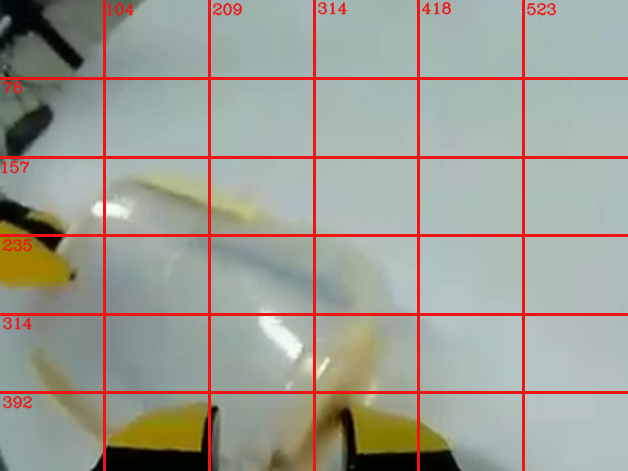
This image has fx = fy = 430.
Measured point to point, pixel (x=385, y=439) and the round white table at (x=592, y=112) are 21.6cm apart.
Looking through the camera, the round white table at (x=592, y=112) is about 20.3cm away.
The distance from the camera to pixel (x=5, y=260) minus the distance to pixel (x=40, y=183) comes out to -27.6cm.
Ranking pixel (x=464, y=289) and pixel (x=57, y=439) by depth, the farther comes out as pixel (x=57, y=439).
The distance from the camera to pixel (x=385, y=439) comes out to 9.0cm.
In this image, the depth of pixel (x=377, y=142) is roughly 25.7cm.
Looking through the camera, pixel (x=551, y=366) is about 15.8cm away.
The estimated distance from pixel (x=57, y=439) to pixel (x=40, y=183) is 32.8cm.
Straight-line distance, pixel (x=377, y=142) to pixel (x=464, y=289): 10.9cm.
